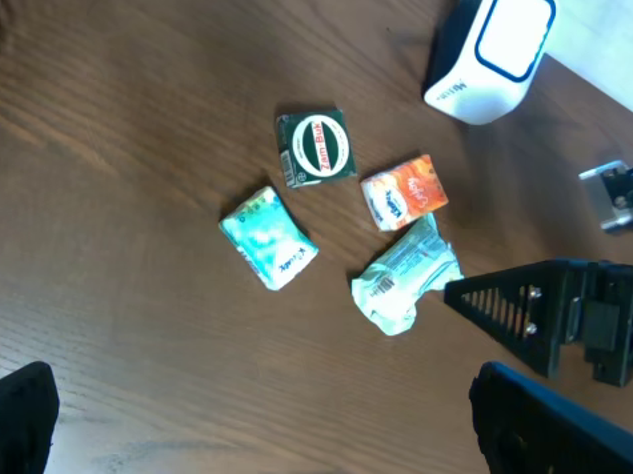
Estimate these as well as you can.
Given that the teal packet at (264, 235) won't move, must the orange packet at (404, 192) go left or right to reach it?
left

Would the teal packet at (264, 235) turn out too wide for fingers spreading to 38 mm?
Yes

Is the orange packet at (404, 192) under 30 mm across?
No

